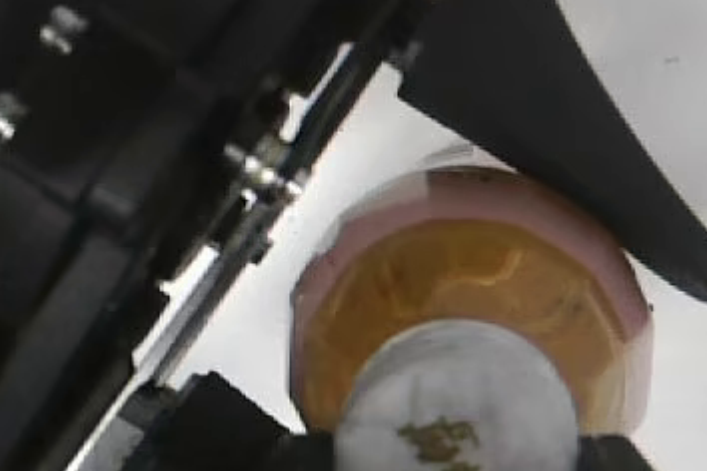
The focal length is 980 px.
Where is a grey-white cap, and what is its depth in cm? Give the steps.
Pixel: (456, 438)
Edge pixels: (336, 459), (576, 459)
Size in the image = 576 - 336 = 240 px
Physical size ≈ 2.7 cm
Distance from the camera = focal length * physical size / size in the image = 980 * 2.7 / 240 = 11.0 cm
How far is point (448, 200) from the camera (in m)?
0.156
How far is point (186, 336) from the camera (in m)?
0.161
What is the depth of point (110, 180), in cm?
11.7
